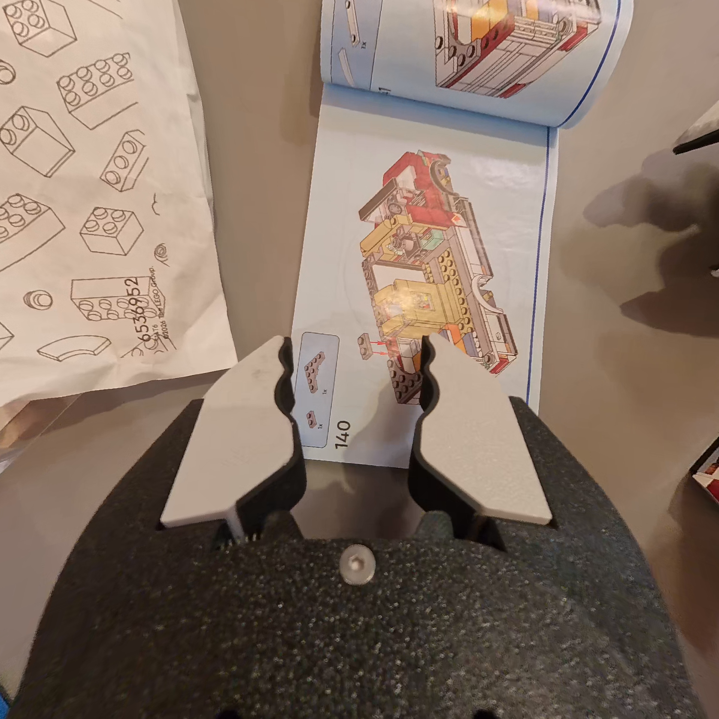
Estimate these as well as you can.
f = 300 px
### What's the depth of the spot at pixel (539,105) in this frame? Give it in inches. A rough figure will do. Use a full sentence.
The distance between the lens and the spot at pixel (539,105) is 6 in.

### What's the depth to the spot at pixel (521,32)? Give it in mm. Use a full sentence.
The spot at pixel (521,32) has a depth from the camera of 125 mm.

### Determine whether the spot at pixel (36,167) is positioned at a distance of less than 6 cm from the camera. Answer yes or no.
No

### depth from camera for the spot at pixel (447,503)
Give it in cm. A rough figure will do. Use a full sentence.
Along the camera's viewing axis, the spot at pixel (447,503) is 7 cm out.

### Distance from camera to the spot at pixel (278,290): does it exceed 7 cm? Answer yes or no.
Yes

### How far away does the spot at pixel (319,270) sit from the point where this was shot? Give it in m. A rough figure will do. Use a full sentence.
The estimated depth of the spot at pixel (319,270) from the camera is 0.15 m.

